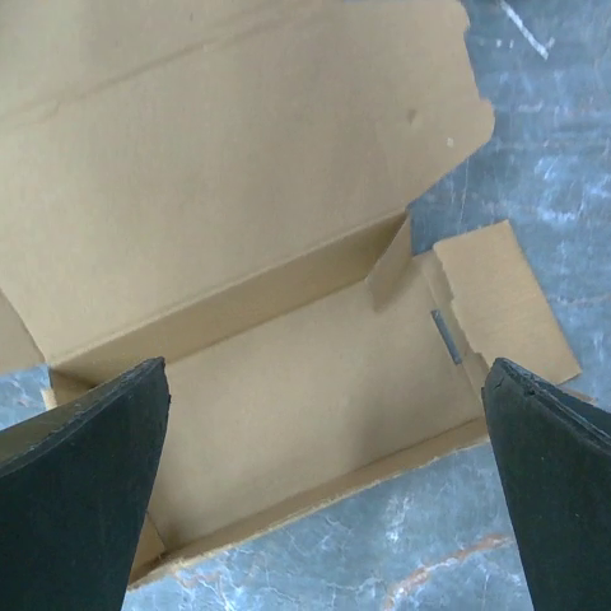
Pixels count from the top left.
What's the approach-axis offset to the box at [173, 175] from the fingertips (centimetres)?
8.8 centimetres.

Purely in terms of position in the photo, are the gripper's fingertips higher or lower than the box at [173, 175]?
Lower.

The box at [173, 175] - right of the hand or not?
No.

